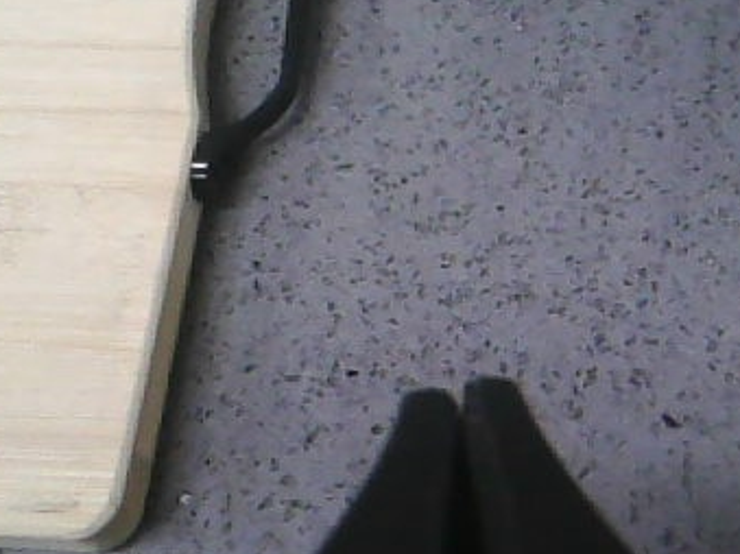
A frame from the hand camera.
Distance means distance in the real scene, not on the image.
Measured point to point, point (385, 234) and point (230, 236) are 3.8 cm apart.
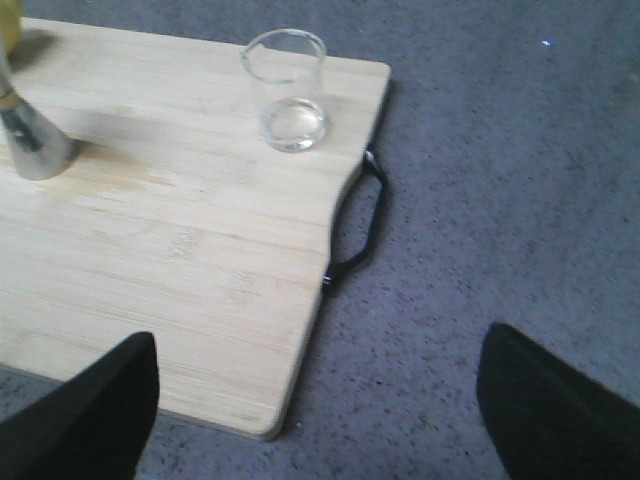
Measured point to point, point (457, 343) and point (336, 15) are 31.7 cm apart.
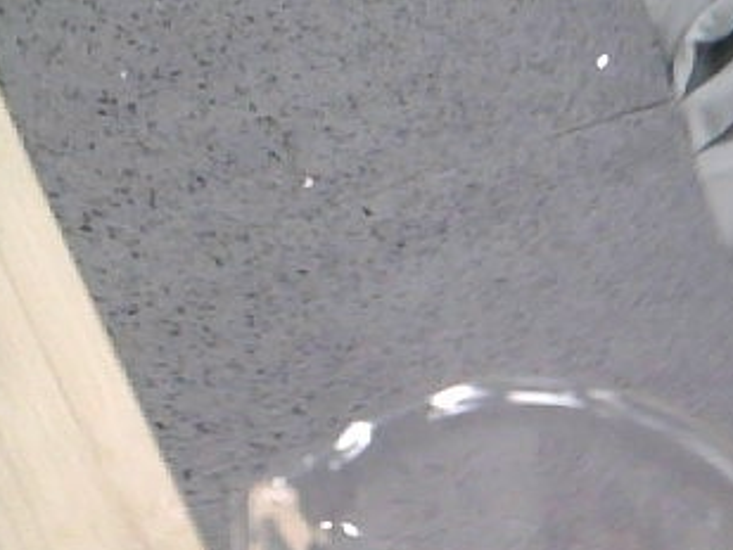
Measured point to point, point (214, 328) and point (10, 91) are 8.2 cm apart.
